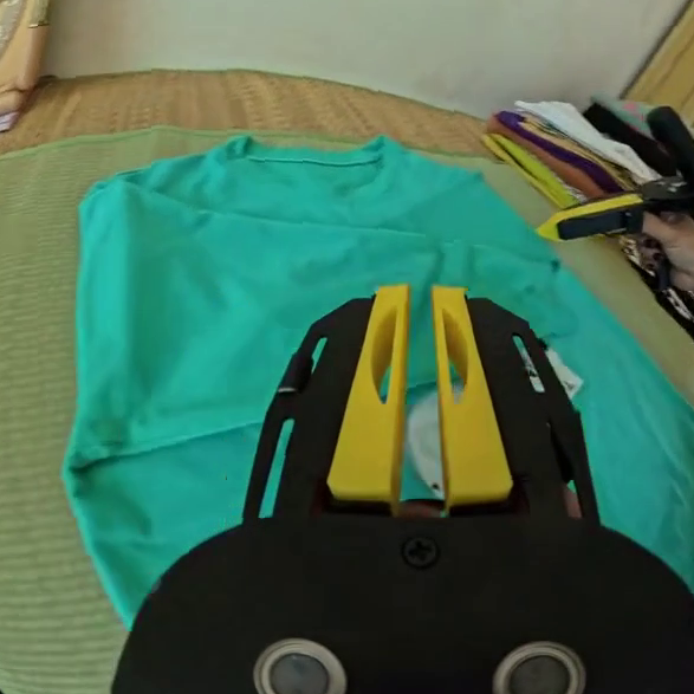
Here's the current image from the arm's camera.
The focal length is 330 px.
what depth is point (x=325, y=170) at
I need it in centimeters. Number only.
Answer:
41.9
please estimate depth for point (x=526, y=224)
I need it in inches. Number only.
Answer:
20.2
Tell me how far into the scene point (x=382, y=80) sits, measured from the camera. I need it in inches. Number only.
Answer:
26.2
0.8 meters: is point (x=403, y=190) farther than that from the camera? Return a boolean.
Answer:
False
